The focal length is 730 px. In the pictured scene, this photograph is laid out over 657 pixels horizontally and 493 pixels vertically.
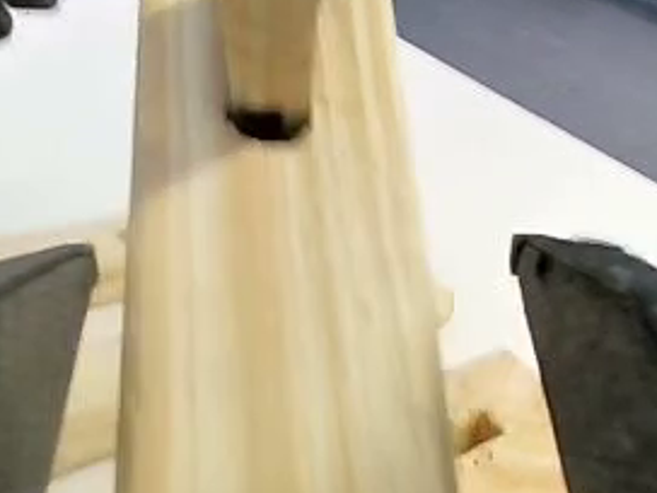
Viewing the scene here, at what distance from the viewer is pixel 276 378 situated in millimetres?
92

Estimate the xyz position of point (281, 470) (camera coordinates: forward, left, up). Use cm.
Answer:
(8.8, 0.5, -2.6)

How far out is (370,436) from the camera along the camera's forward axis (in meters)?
0.090

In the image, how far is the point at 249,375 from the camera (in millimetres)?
92

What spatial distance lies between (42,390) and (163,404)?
14 mm

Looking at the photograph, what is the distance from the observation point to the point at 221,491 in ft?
0.284

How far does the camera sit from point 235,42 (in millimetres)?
88

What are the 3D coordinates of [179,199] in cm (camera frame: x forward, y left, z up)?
(9.9, 2.0, 0.6)

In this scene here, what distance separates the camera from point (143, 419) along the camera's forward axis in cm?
9.0

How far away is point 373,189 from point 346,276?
0.014 metres

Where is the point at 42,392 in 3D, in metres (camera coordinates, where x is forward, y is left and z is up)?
(0.088, 0.033, -0.017)

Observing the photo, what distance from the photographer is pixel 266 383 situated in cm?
9.2

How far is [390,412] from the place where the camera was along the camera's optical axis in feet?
0.301

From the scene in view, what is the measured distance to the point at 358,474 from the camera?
0.088 meters
